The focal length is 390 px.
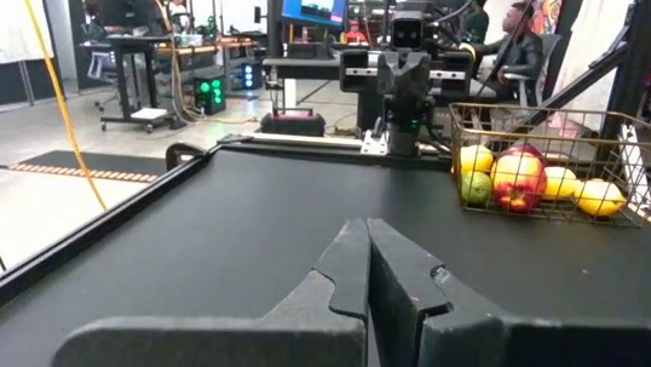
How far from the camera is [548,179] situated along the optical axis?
1.948 feet

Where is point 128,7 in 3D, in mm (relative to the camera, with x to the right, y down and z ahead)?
(-1742, -1556, 3437)

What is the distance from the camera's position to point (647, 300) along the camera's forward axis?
14.44 inches

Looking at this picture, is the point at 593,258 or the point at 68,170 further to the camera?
the point at 68,170

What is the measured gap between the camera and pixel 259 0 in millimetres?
4755

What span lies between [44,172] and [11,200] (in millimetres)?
446

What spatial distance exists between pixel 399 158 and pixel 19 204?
247.2 cm

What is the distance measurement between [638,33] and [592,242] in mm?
386

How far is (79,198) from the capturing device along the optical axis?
238.5 centimetres

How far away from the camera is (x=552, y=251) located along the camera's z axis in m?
0.44

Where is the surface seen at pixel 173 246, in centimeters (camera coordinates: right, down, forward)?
(-16.5, 6.8, 42.9)

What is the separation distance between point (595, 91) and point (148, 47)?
4.17 metres

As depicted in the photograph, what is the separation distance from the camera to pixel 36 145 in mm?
3211

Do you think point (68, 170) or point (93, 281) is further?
point (68, 170)

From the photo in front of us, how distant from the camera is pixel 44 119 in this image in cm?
396.7

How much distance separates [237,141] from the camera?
0.78 metres

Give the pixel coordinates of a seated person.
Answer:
(520, 52)

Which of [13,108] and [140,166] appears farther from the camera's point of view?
[13,108]
